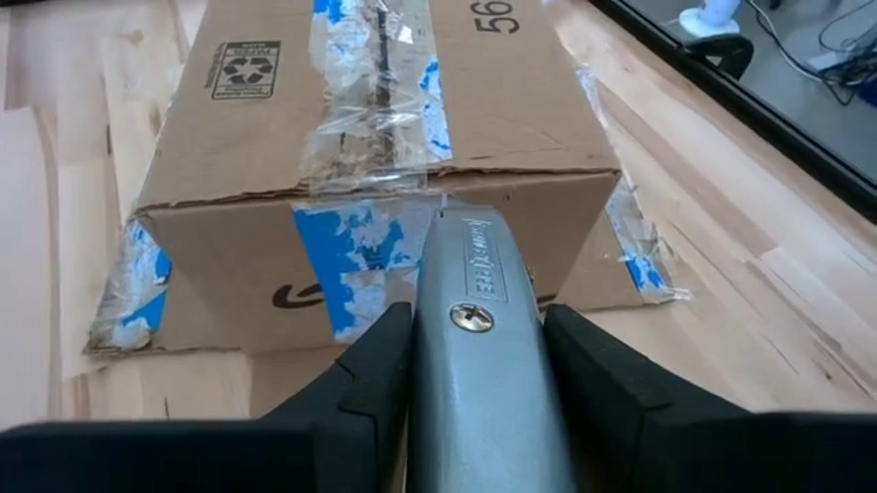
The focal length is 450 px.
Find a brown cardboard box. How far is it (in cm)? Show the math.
Pixel: (248, 232)
Edges: (148, 175), (618, 175)
Size in pixels = 618 − 148 = 470 px
Real size ≈ 20.6 cm
Distance from the camera = focal length × real size / size in pixels = 450 × 20.6 / 470 = 19.7 cm
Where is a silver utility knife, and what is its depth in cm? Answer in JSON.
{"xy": [488, 433], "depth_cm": 7.0}
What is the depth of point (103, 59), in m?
0.472
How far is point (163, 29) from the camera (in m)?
0.509
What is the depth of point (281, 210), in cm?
18.7
